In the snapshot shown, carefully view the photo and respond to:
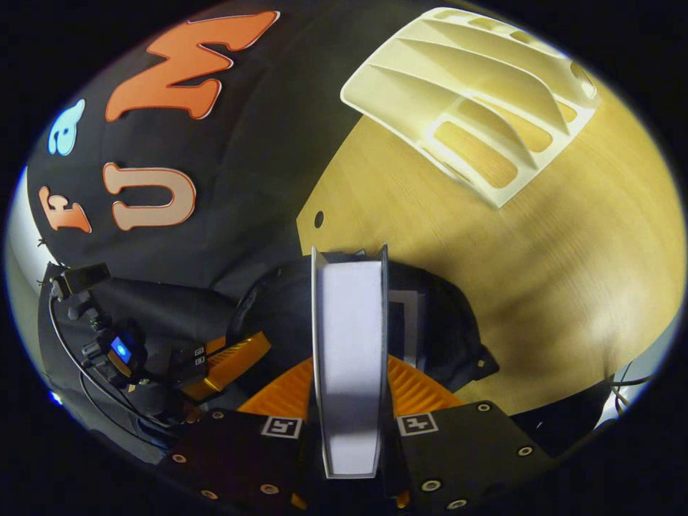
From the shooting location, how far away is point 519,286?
0.219 m

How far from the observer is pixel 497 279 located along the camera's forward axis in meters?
0.248

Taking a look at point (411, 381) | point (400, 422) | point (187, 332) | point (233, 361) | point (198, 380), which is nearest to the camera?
point (400, 422)

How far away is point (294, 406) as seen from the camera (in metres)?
0.078

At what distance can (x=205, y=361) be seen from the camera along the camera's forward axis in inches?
6.86

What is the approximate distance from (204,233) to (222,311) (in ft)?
1.278

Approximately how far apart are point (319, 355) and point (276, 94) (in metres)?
0.563

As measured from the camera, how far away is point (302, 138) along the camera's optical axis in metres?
0.527

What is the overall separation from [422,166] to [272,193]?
0.475 m

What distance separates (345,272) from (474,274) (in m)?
0.245

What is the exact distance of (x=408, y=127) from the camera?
32.0 centimetres

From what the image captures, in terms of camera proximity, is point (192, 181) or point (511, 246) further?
point (192, 181)

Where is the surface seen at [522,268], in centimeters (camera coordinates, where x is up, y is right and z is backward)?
(-1.2, 21.8, -21.9)

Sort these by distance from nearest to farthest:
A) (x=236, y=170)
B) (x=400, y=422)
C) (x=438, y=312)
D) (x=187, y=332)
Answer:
(x=400, y=422) < (x=438, y=312) < (x=236, y=170) < (x=187, y=332)

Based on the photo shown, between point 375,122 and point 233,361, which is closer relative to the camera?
point 233,361

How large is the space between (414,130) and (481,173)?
14.9 cm

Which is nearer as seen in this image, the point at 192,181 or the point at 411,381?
the point at 411,381

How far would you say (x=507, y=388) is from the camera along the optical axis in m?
0.197

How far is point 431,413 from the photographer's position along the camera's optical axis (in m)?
0.062

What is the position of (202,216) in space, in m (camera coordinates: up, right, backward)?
(0.152, -0.448, -0.620)

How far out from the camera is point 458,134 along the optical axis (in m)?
0.290

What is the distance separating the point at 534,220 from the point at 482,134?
16.9 cm

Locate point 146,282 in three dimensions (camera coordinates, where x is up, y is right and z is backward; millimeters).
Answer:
(-108, -814, -681)
